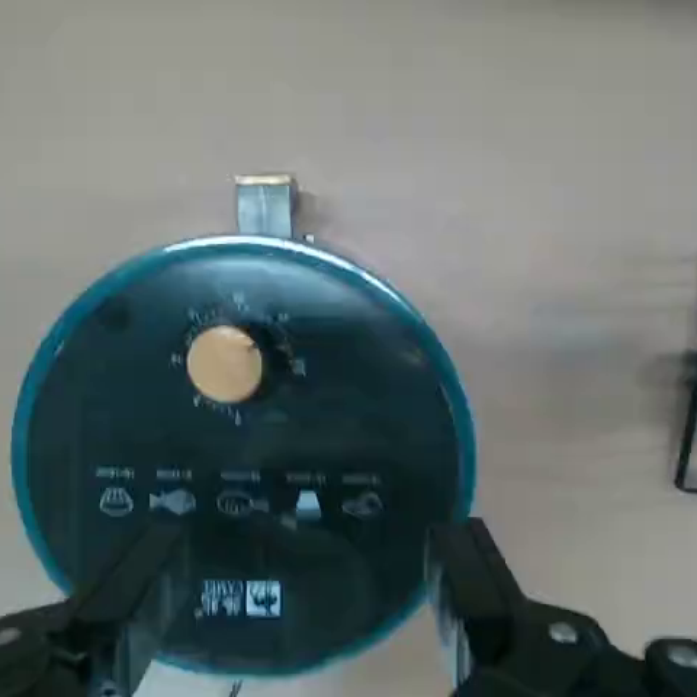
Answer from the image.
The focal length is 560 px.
**Question:** Does the left side of the frame lie nearer to the tan handle than the right side does?
**Answer:** yes

**Question:** Which image half, right or left, should the arm drop a lid in so it shares a side with the tan handle?
**Answer:** left

